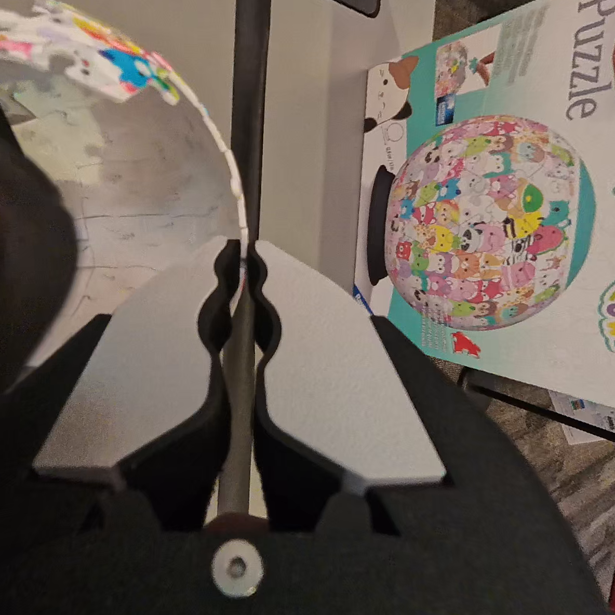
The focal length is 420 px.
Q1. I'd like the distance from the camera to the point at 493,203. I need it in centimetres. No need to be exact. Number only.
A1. 24

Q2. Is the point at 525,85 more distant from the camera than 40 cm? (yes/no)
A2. No.

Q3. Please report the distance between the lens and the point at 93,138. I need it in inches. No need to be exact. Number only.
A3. 6

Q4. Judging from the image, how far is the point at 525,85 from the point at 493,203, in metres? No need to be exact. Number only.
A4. 0.06

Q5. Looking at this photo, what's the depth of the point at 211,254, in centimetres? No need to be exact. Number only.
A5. 11

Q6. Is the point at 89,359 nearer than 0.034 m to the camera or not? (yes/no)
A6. No.

